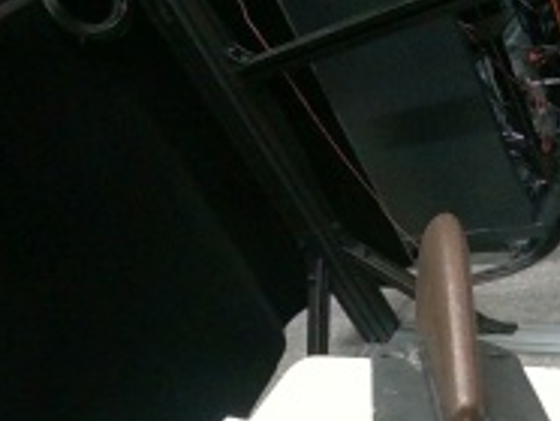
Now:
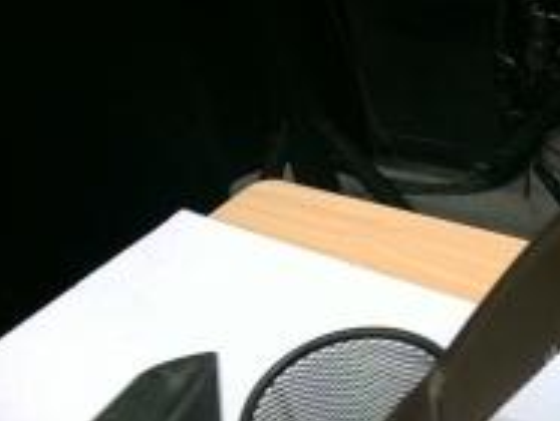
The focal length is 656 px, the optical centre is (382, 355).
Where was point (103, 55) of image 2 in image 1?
[137, 253]
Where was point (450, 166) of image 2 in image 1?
[489, 251]
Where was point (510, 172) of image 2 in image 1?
[551, 241]
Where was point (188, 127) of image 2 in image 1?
[229, 291]
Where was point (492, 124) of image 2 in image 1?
[519, 201]
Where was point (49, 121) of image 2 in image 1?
[102, 328]
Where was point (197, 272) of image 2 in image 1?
out of view
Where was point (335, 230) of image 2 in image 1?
hidden
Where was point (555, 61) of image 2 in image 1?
out of view
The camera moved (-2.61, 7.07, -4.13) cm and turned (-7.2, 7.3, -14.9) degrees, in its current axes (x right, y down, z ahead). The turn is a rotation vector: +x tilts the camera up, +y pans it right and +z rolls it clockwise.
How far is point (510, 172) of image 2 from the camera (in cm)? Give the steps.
Same point in image 1: (551, 241)
Lens distortion: small
With the camera's turn undone = (551, 241) rotated by (7.2, -7.3, 14.9) degrees = (502, 196)
Shift in y = 196 - 172 = 24 px
Pixels from centre = 196 - 355 = -159 px
Depth = (focal length × move down - pixels from centre × move ahead) / shift = (656 × 7.07 - (-159) × (-4.13)) / 24 = (4637.92 - 656.67) / 24 = 3981.25 / 24 = 165.9 cm
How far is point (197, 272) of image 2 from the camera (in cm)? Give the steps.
Same point in image 1: out of view, so can't triangulate
Depth by eye ≈ 51.1 cm
